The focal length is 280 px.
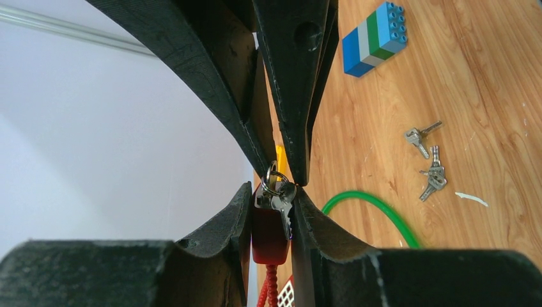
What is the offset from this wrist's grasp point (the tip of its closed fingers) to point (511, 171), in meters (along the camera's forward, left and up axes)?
(0.105, -0.221, 0.004)

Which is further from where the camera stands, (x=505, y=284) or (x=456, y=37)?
(x=456, y=37)

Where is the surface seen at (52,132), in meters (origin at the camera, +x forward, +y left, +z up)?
(0.675, 0.552, 0.058)

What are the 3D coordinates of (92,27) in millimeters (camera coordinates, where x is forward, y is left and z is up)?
(773, 518, 365)

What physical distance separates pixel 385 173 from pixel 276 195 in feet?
1.00

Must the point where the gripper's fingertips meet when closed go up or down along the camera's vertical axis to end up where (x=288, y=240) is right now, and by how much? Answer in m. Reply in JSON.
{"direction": "down", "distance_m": 0.022}

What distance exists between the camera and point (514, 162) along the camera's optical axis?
0.25 metres

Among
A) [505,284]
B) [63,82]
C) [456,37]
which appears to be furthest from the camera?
[63,82]

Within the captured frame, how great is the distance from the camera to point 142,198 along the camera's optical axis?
2.337 feet

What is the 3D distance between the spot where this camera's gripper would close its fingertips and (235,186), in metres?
0.70

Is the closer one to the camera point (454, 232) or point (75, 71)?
point (454, 232)

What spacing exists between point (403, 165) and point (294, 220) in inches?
11.40

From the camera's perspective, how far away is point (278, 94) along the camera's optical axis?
97 millimetres

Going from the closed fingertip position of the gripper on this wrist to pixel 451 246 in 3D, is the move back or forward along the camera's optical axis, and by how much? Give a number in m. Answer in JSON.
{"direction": "forward", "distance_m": 0.147}

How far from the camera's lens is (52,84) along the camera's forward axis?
0.71m

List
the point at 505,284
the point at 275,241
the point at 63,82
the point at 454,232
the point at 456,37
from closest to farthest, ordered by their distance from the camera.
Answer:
the point at 505,284, the point at 275,241, the point at 454,232, the point at 456,37, the point at 63,82

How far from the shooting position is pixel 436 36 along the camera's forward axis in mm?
341

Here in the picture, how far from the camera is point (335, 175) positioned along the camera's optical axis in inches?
19.28

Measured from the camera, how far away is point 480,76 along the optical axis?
11.38 inches

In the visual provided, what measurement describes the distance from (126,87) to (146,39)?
831 mm

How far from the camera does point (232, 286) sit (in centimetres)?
7.3

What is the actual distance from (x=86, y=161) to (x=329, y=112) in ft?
1.99

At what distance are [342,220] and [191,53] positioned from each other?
0.42 m

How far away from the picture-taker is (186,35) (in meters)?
0.08

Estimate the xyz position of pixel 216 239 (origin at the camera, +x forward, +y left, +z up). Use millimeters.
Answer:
(77, 17, -23)

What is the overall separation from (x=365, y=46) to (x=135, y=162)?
0.63m

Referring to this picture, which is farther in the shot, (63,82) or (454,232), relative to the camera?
(63,82)
